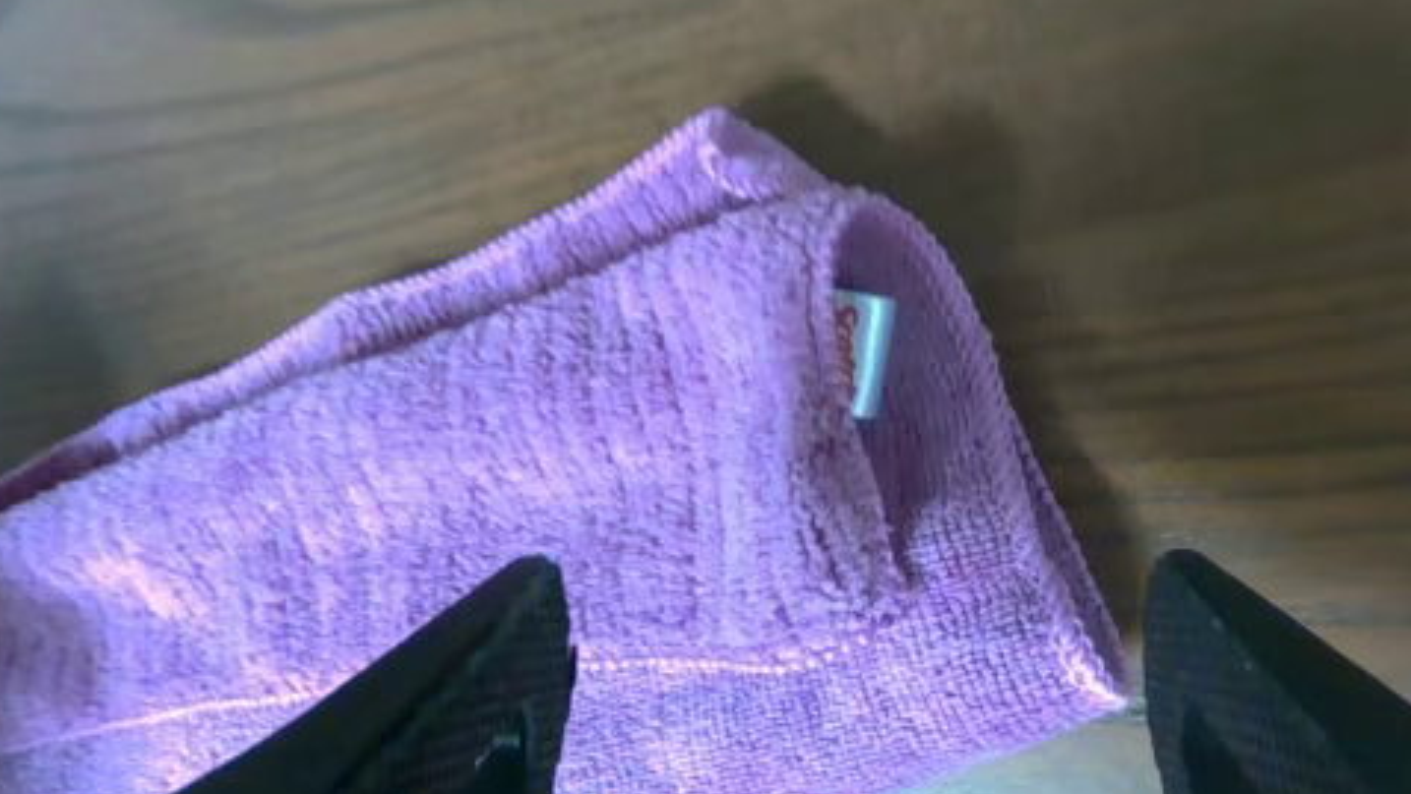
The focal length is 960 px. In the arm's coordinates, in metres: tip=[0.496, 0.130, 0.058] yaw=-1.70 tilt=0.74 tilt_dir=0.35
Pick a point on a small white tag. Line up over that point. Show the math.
Small white tag: pixel (863, 311)
Spot straight below the gripper: (970, 586)
Offset right in the picture ≈ -0.014 m
Offset up in the picture ≈ 0.039 m
Picture right, in the arm's axes = (cos(yaw), sin(yaw)) = (cos(-1.70), sin(-1.70)) = (-0.129, -0.992)
Picture up, in the arm's axes = (-sin(yaw), cos(yaw)) = (0.992, -0.129)
Move = offset right × picture right + offset up × picture up = -0.014 × (-0.129, -0.992) + 0.039 × (0.992, -0.129) = (0.040, 0.009) m
Target = tip + move = (0.496, 0.130) + (0.040, 0.009) = (0.536, 0.139) m
Length of the move = √(0.040² + 0.009²) = 0.041 m
Lined up to begin with (within 0.02 m)? 0.041 ≥ 0.02, so no
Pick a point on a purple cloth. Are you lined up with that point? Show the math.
Purple cloth: pixel (562, 399)
Spot straight below the gripper: (970, 586)
Offset right in the picture ≈ -0.070 m
Offset up in the picture ≈ 0.028 m
Picture right, in the arm's axes = (cos(yaw), sin(yaw)) = (cos(-1.70), sin(-1.70)) = (-0.129, -0.992)
Picture up, in the arm's axes = (-sin(yaw), cos(yaw)) = (0.992, -0.129)
Move = offset right × picture right + offset up × picture up = -0.070 × (-0.129, -0.992) + 0.028 × (0.992, -0.129) = (0.037, 0.066) m
Target = tip + move = (0.496, 0.130) + (0.037, 0.066) = (0.533, 0.196) m
Length of the move = √(0.037² + 0.066²) = 0.076 m
Lined up (within 0.02 m)? 0.076 ≥ 0.02, so no
